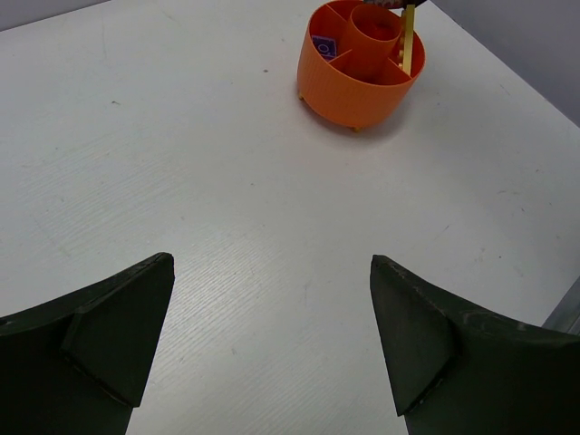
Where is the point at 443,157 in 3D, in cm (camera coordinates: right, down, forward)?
(22.7, -9.0, 50.1)

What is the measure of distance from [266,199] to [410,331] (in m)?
0.33

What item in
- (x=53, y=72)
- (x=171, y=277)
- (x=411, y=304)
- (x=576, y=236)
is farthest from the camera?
(x=576, y=236)

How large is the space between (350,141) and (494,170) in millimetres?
218

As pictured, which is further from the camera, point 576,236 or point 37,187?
point 576,236

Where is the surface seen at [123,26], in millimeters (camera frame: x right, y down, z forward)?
(-223, -272, 493)

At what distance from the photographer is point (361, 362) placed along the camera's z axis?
365 mm

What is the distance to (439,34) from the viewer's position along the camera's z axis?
2.026 ft

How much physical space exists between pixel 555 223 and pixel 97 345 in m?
0.58

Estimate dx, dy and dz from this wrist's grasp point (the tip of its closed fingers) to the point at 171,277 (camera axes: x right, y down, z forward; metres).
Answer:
(-0.042, 0.007, 0.001)

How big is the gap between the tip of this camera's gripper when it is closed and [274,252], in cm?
24.8

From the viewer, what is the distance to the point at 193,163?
1.391ft

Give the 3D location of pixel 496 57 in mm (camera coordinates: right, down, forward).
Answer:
(377, -289, 622)

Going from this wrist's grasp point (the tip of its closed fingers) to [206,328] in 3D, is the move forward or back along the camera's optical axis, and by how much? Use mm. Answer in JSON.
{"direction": "forward", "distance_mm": 201}

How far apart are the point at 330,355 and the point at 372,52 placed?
34.3cm

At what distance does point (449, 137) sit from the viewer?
519mm

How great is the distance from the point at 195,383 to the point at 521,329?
0.32m

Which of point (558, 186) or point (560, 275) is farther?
point (558, 186)

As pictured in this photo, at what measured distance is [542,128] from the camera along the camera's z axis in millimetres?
566

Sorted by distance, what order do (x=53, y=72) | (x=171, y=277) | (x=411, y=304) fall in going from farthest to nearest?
(x=53, y=72), (x=171, y=277), (x=411, y=304)

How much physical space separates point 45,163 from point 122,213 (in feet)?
0.35

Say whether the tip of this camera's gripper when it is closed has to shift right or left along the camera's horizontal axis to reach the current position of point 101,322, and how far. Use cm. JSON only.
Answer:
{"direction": "left", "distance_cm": 4.2}

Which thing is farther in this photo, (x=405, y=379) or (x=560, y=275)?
(x=560, y=275)

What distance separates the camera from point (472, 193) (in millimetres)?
484

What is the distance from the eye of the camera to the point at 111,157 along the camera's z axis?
40.8cm

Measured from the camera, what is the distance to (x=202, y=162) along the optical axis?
1.400 ft

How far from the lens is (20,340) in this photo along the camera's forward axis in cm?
6.5
